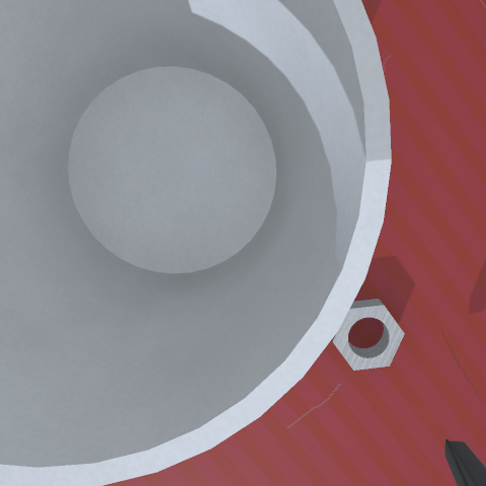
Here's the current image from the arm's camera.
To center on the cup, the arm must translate left.
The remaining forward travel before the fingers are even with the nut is 0.6 inches.
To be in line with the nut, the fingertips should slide 1.0 inches to the right.
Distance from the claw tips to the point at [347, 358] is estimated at 1.1 inches.
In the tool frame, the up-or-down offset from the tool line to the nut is 0.7 inches up.
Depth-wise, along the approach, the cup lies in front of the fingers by 0.6 inches.
